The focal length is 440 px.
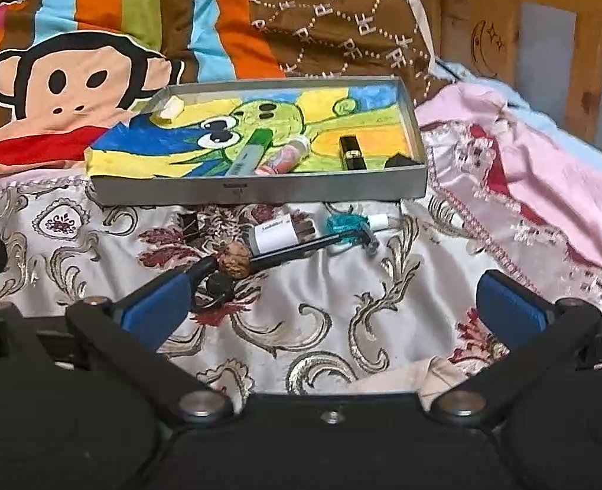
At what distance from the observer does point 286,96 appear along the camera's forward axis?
0.612m

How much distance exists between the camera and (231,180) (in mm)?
421

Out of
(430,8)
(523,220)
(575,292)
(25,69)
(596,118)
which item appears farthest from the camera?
(430,8)

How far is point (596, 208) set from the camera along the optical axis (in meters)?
0.348

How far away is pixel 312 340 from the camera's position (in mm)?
291

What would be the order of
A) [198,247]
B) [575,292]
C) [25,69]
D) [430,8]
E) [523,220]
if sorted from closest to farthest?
[575,292] < [523,220] < [198,247] < [25,69] < [430,8]

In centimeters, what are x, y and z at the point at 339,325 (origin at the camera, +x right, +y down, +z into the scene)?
(2.6, 5.6, 30.0)

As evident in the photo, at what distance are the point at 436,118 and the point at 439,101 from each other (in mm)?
55

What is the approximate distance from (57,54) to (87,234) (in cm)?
39.7

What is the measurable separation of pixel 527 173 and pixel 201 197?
342 millimetres

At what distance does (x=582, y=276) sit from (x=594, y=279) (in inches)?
0.43

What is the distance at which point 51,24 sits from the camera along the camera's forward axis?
599 millimetres

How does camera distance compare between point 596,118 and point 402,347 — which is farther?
point 596,118

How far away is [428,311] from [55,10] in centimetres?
77.5

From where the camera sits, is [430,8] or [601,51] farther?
[430,8]

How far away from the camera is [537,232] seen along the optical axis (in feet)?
1.070

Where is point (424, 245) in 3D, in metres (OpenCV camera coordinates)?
(0.097, 0.002, 0.340)

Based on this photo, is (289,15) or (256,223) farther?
(289,15)

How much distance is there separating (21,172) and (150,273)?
0.321m

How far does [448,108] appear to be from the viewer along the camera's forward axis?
1.898ft

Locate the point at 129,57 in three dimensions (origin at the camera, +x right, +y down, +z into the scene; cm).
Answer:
(-29.2, -29.8, 64.3)

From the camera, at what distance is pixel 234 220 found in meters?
0.431

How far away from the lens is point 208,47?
26.70 inches
